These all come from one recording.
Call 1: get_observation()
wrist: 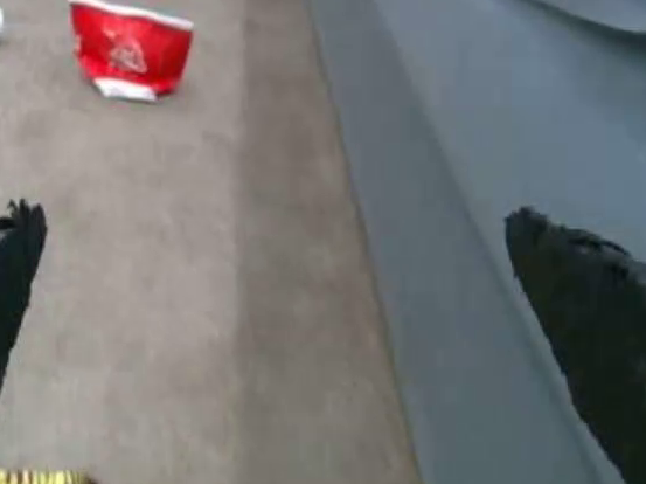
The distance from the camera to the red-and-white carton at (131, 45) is 0.711 m.
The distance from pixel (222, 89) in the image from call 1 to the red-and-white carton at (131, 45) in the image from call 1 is 0.143 m.
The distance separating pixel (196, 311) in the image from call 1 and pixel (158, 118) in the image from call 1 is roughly 0.290 m.
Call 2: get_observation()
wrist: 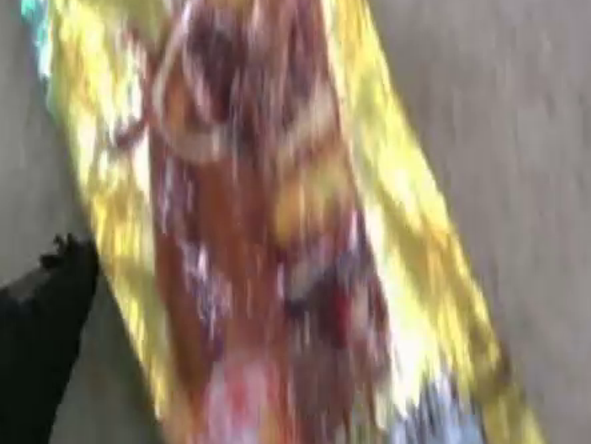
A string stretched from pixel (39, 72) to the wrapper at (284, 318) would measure 0.061 m.
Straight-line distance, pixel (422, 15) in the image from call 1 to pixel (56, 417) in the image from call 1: 0.332 m.
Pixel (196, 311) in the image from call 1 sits 0.495 m from the camera.
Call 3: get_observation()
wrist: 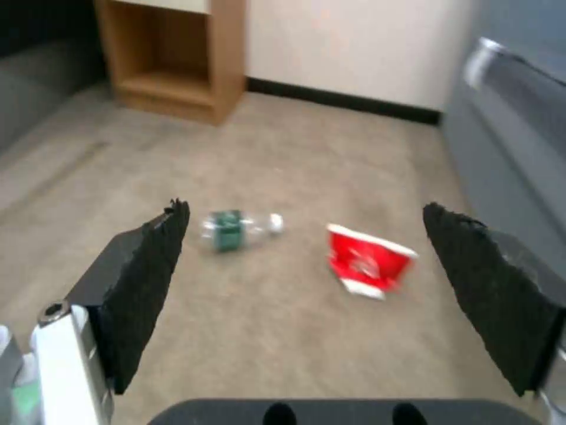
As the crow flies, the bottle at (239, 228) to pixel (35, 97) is 0.824 m.
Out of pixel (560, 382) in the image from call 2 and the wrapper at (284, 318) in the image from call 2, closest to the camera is the wrapper at (284, 318) in the image from call 2.
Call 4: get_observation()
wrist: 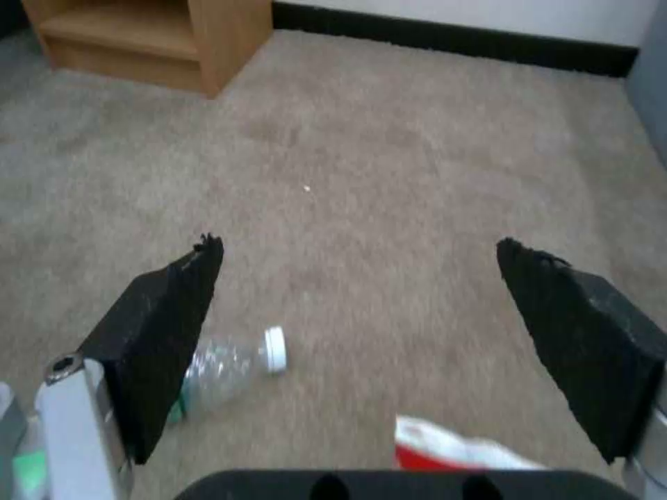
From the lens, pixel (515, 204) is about 0.496 m away.
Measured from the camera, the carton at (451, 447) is 0.225 m away.
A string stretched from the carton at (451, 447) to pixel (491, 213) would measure 0.328 m.
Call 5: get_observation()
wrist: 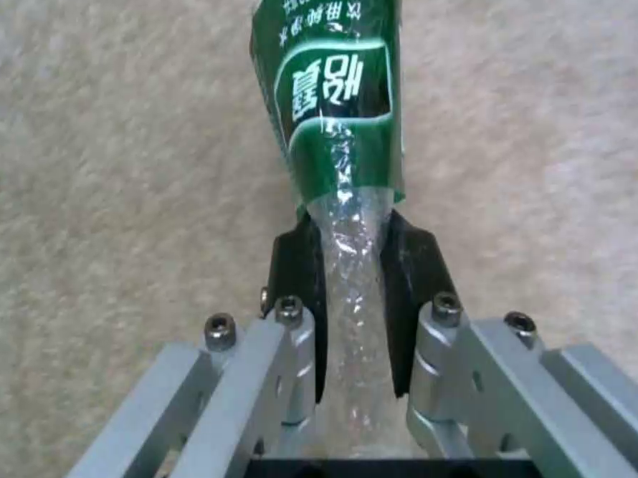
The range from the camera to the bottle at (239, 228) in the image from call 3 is 0.590 m.
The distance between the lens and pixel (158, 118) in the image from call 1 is 0.711 m.
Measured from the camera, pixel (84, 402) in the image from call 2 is 0.115 m away.
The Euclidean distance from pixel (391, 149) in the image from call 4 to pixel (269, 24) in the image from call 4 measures 0.478 m.
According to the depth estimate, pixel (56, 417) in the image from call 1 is 0.386 m from the camera.
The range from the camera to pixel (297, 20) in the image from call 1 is 1.072 m.
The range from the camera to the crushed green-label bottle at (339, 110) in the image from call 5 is 0.112 m.
